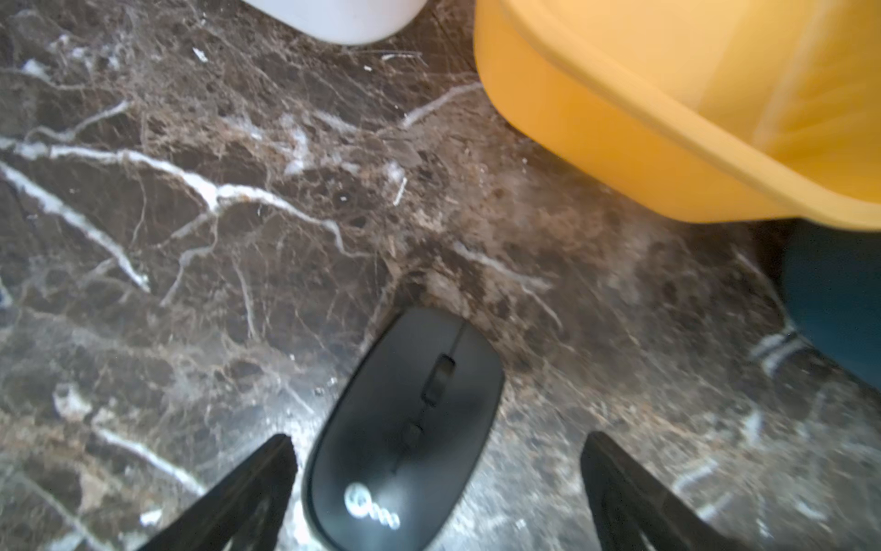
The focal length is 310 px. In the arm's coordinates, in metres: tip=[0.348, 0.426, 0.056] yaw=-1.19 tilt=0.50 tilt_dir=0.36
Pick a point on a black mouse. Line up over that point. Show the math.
Black mouse: at (396, 452)
Where the gripper would land: (438, 409)
Offset right in the image ≈ -0.017 m
Offset up in the image ≈ -0.017 m
Image right, in the arm's axes = (cos(yaw), sin(yaw)) = (cos(-1.19), sin(-1.19)) = (0.372, -0.928)
Image up, in the arm's axes = (-sin(yaw), cos(yaw)) = (0.928, 0.372)
Move = offset right × image right + offset up × image up = -0.017 × (0.372, -0.928) + (-0.017) × (0.928, 0.372) = (-0.022, 0.009) m
Target = tip + move = (0.348, 0.426) + (-0.022, 0.009) = (0.326, 0.435) m
Distance to move = √((-0.022)² + 0.009²) = 0.024 m
Lined up before the move (within 0.02 m)? 0.024 ≥ 0.02, so no
